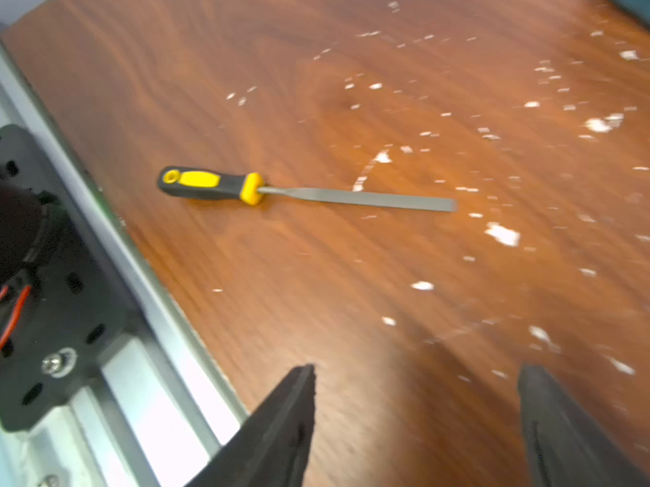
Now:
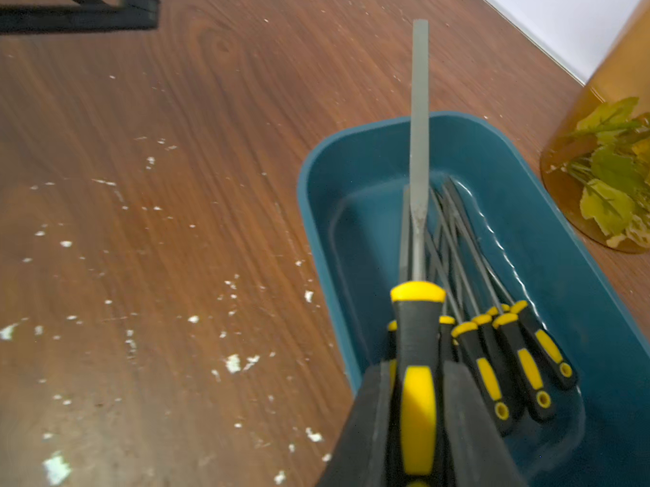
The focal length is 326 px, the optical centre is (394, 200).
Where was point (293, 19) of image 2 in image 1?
out of view
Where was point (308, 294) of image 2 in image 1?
[627, 53]
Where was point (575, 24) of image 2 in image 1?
out of view
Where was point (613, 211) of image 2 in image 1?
out of view
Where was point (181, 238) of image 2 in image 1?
[467, 51]
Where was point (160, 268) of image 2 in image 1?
[468, 77]
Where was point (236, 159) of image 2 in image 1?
out of view
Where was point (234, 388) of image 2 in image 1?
[614, 140]
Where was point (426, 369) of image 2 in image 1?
moved
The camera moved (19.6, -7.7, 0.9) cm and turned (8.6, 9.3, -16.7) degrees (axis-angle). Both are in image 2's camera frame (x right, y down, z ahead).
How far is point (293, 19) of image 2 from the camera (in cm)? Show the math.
Same point in image 1: out of view, so can't triangulate
Depth by eye ≈ 42.6 cm
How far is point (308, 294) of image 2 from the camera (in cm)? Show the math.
Same point in image 1: (627, 53)
Lens distortion: small, but non-square pixels can throw off triangulation
Depth by eye ≈ 23.8 cm
